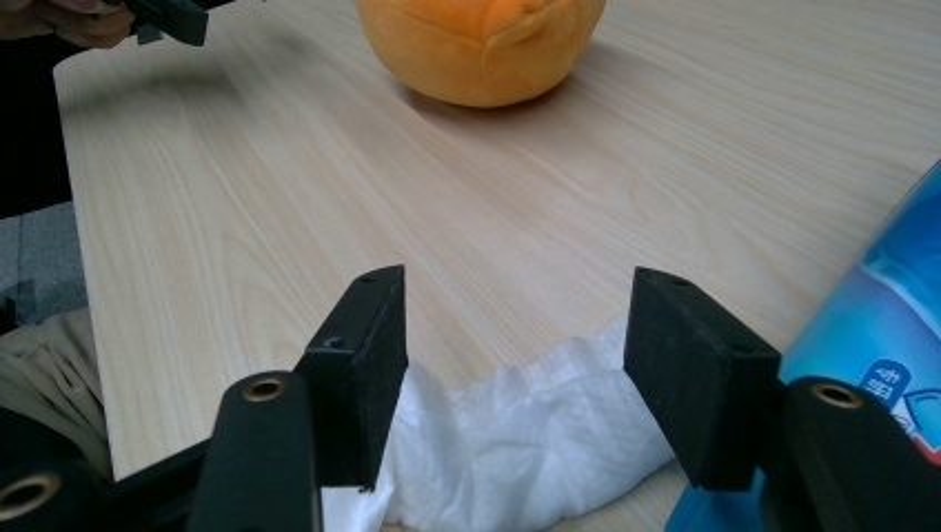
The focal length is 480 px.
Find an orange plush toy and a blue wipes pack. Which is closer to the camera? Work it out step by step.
Orange plush toy: at (482, 45), depth ≈ 23.4 cm
Blue wipes pack: at (888, 322), depth ≈ 10.4 cm
Depths: 10.4 < 23.4
Closer to the camera: blue wipes pack
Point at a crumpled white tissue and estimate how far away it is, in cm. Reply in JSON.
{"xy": [522, 444], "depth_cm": 14.9}
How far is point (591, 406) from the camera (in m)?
0.147
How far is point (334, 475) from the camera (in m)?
0.076
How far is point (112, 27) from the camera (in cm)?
31.5
